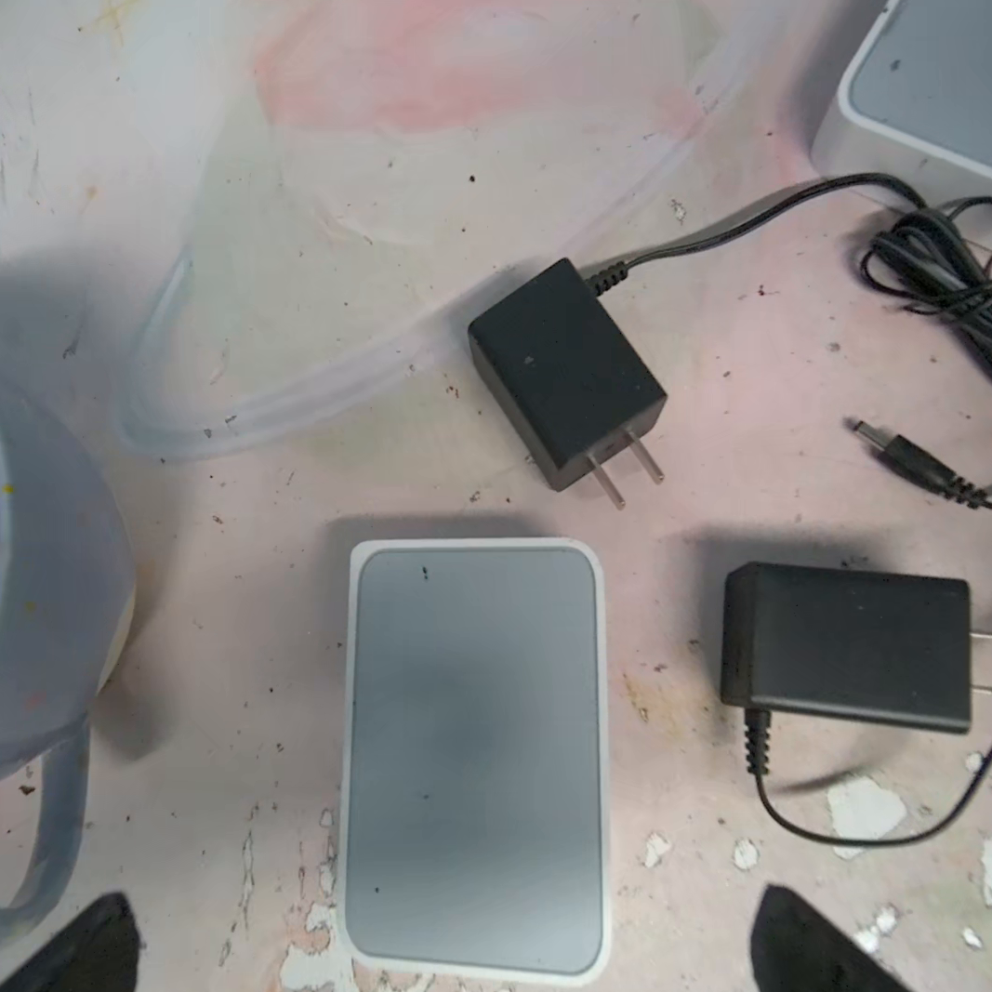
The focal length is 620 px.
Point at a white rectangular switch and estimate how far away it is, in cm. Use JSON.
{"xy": [475, 720], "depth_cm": 16.6}
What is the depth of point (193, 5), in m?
0.249
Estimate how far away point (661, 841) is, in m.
0.174
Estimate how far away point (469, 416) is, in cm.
20.3
